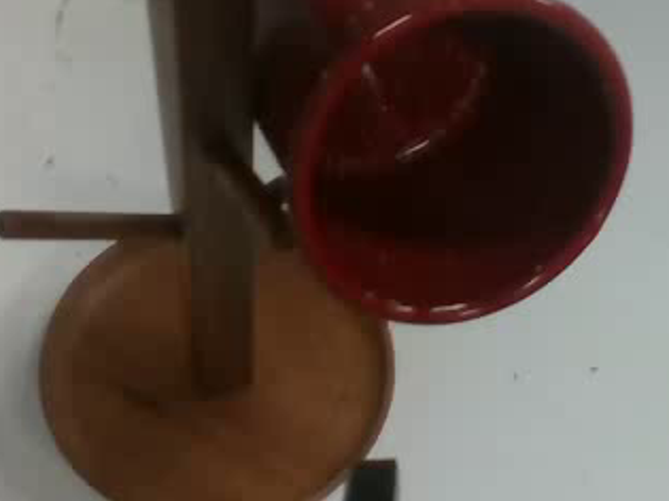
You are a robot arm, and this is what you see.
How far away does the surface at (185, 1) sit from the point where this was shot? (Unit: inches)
12.9in
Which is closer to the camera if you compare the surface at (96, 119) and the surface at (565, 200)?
the surface at (565, 200)
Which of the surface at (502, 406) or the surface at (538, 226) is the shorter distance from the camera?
the surface at (538, 226)
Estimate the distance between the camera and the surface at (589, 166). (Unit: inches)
14.6in
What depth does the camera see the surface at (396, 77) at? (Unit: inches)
16.5in
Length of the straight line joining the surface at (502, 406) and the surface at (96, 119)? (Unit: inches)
9.5in
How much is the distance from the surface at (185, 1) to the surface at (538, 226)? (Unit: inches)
4.9in
